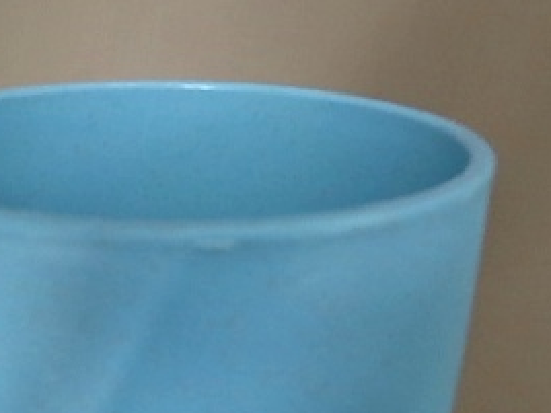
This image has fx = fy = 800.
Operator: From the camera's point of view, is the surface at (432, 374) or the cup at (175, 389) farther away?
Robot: surface at (432, 374)
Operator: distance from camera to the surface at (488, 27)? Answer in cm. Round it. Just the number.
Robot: 47
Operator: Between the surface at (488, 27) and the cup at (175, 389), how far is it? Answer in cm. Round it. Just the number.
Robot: 44
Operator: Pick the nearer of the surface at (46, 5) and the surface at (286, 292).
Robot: surface at (286, 292)
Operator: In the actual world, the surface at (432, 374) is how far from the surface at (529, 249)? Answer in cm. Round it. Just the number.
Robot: 23
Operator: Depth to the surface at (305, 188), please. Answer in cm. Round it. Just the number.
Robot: 15
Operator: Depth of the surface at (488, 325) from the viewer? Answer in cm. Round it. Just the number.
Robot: 48
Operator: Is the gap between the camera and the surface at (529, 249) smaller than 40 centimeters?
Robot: no
